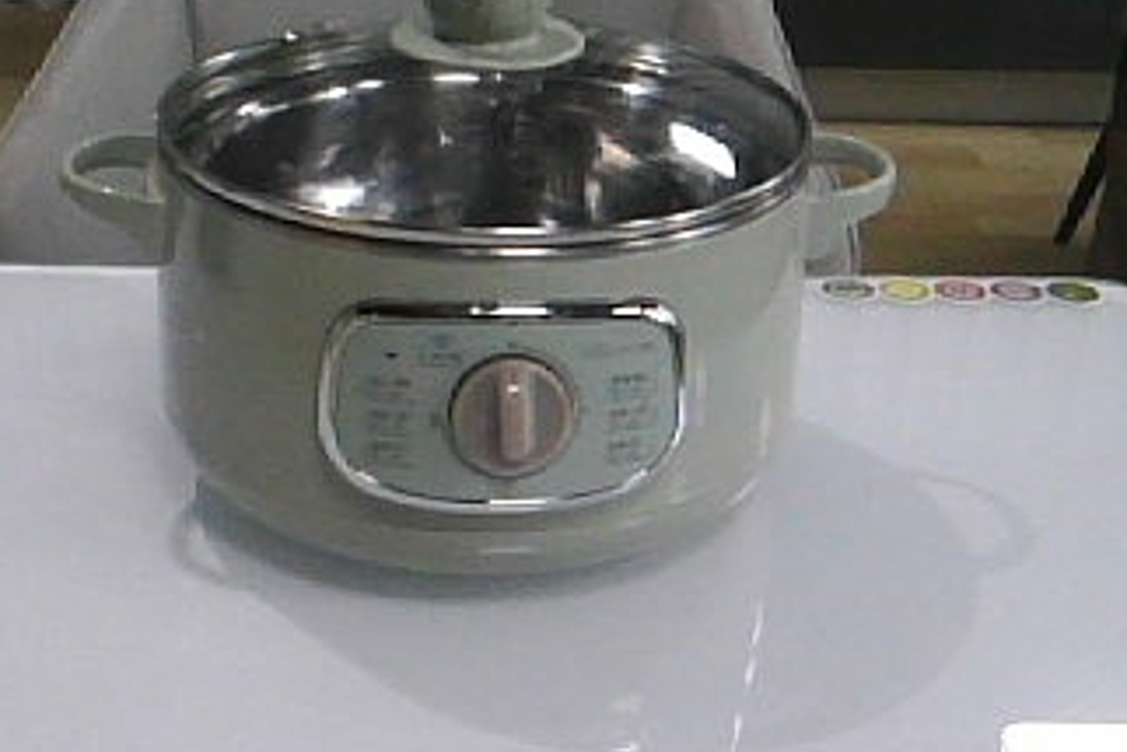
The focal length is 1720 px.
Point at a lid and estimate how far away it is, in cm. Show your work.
Pixel: (484, 120)
Edges: (166, 97), (796, 97)
Span in pixels = 796 − 166 = 630 px
True span ≈ 23.3 cm
Distance from the camera = focal length × true span ÷ span in pixels = 1720 × 23.3 ÷ 630 = 63.6 cm
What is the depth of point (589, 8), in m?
0.958
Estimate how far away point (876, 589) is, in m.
0.630
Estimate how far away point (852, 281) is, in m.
0.866
